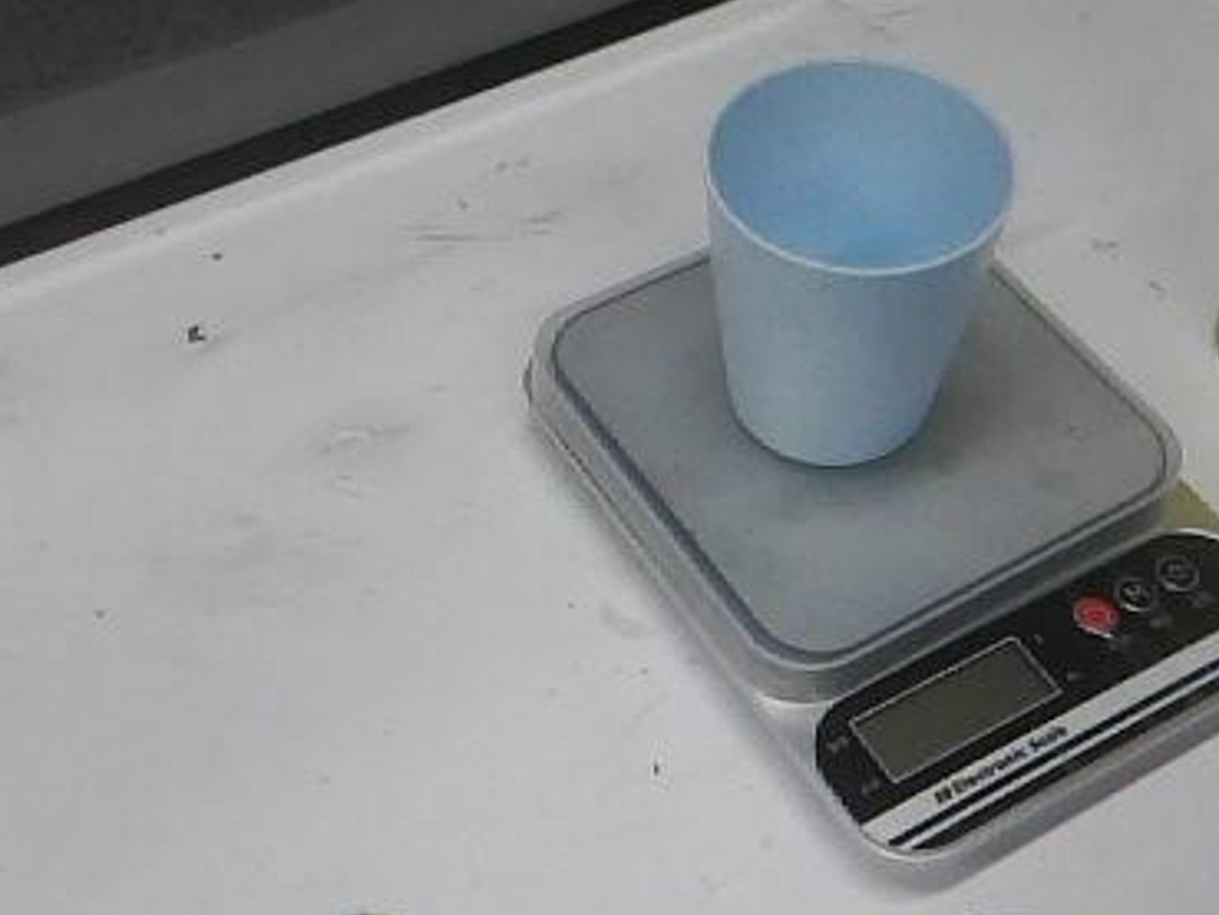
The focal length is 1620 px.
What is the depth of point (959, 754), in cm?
41.2
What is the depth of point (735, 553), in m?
0.43
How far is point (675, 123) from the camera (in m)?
0.58
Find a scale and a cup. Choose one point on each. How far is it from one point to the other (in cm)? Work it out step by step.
Scale: at (976, 625), depth ≈ 43.4 cm
Cup: at (857, 176), depth ≈ 42.3 cm
Gap across the image ≈ 12.1 cm
Depth gap = 43.4 - 42.3 = 1.1 cm
Distance = √(gap across the image² + depth gap²) = √(12.1² + 1.1²) = 12.1 cm
